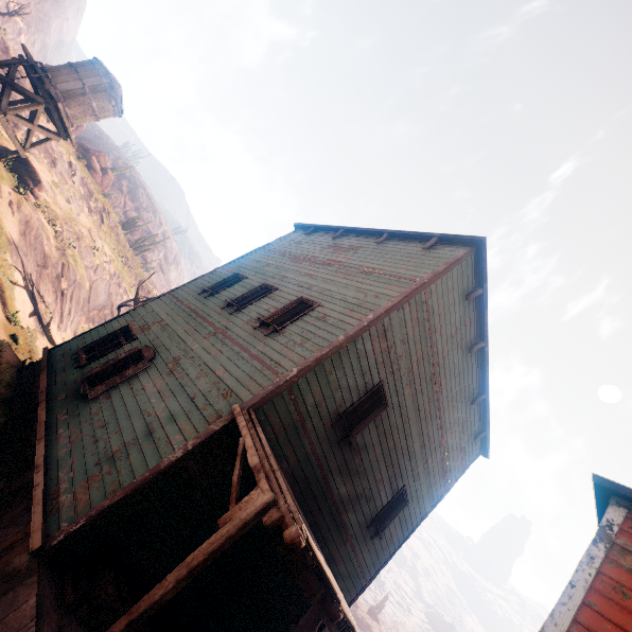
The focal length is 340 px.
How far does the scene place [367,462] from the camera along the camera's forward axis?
835 cm

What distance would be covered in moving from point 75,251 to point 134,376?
74.6 feet

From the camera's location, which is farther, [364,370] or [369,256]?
[369,256]

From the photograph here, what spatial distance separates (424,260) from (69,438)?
876 centimetres

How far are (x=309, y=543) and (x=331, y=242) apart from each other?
31.9ft

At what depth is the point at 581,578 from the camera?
3.92 m

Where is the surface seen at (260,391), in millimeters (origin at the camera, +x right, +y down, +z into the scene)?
(-986, 1344, 5993)

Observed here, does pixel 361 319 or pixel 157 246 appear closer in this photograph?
pixel 361 319

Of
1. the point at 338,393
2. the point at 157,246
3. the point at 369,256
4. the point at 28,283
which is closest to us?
the point at 338,393

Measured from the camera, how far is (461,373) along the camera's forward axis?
10115 millimetres

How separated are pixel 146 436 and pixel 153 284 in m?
58.4

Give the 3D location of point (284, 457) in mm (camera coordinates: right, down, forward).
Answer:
(-609, 2763, 6600)

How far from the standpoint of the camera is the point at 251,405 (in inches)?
227

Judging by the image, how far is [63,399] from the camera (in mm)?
7637

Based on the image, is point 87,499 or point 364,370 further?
point 364,370

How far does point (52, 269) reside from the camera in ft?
62.1

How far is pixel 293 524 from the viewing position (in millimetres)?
3846

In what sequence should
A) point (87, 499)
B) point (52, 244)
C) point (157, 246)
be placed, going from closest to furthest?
point (87, 499) < point (52, 244) < point (157, 246)

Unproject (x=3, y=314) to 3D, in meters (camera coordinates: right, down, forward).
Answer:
(-11.00, -0.06, 11.69)

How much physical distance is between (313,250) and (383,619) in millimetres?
80770

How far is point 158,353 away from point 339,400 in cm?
465

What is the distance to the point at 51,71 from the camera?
1549 centimetres

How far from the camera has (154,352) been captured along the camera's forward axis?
27.1ft
